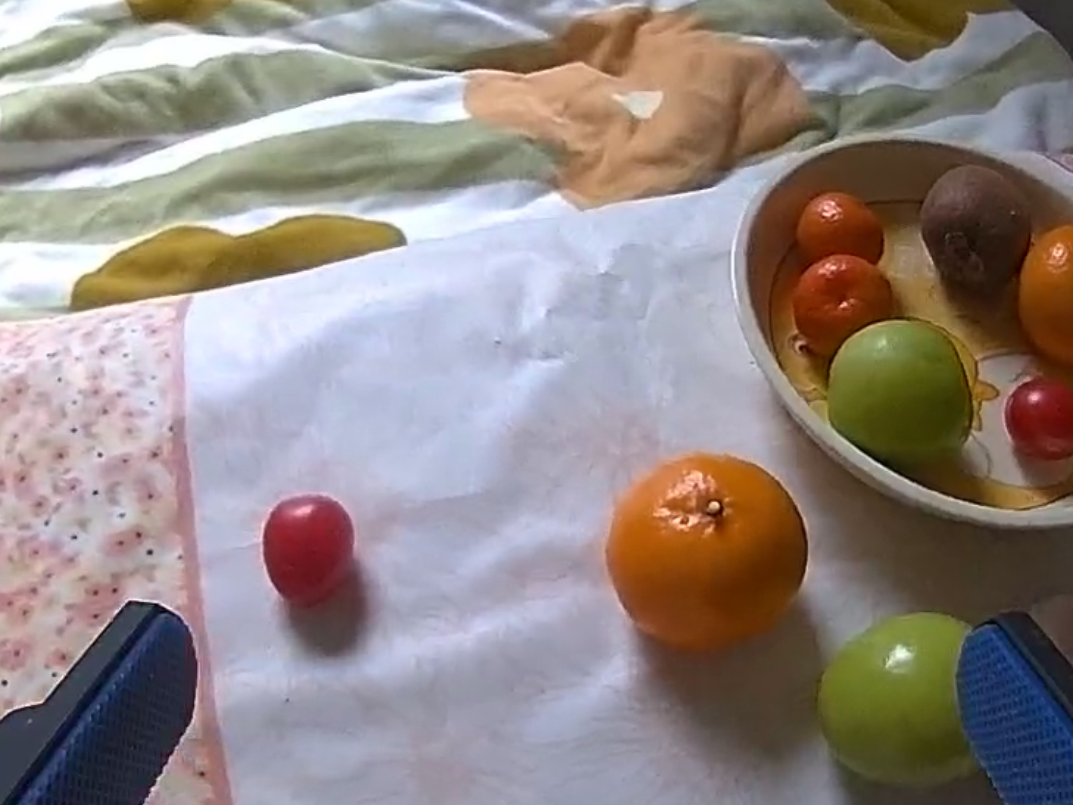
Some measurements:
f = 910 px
To swap the places of the green apple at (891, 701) and the orange at (702, 548), which way in the image must the green apple move, right or left?

left

If the image were mirrored left-to-right, which side would the green apple be on relative to the red tomato at (309, 534), left or right?

left

Rejecting the object shown lower in the frame, which of the red tomato at (309, 534) or the green apple would be chosen?

the red tomato

If this photo were rotated a quarter turn clockwise, which part would the orange at (702, 548) end up in, top or bottom?

bottom

Where would you grab the red tomato at (309, 534), its right or left side, to pull it in toward the middle of the image?

right

